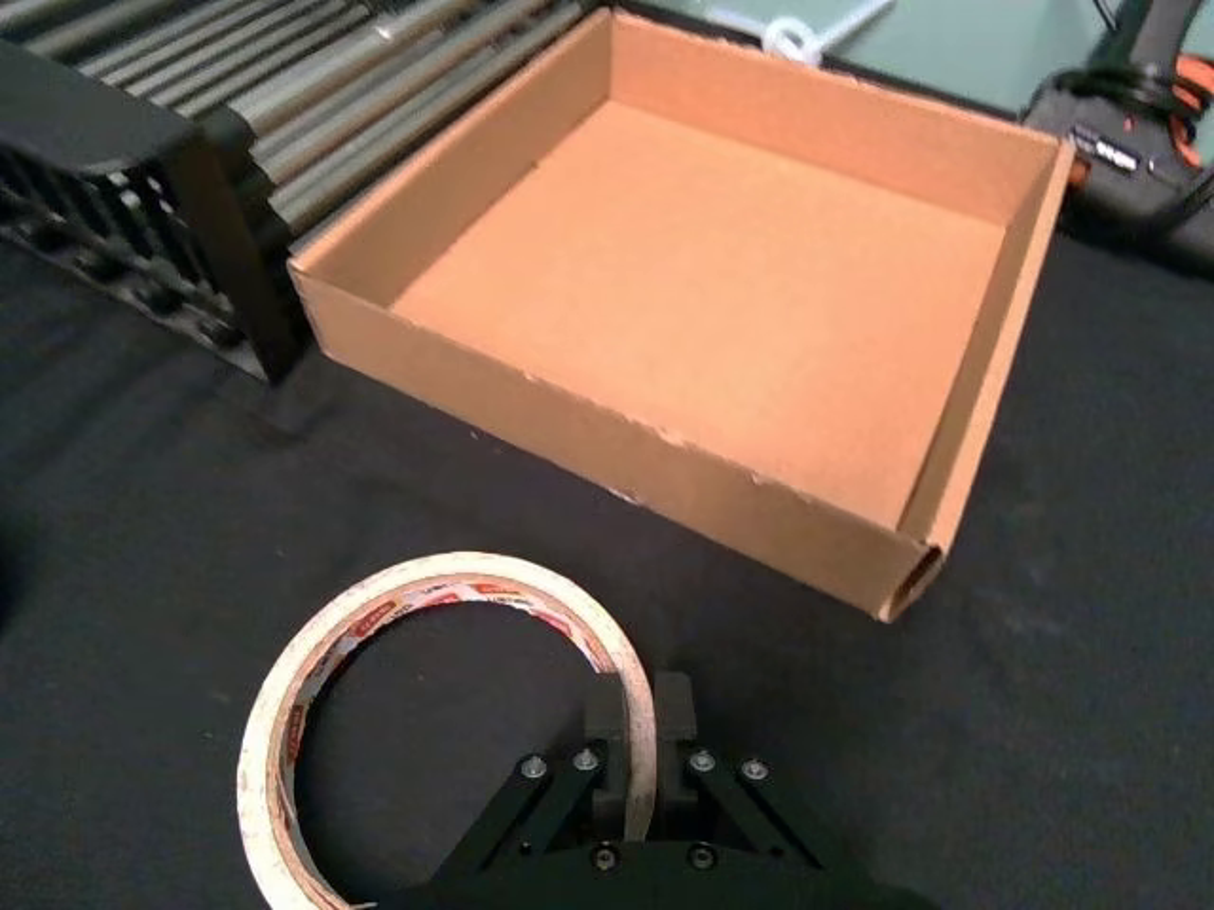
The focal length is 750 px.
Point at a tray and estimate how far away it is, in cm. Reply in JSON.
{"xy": [723, 285], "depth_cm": 27.7}
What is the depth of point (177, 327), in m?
0.253
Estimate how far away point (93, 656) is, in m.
0.191
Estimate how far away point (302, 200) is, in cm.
22.9
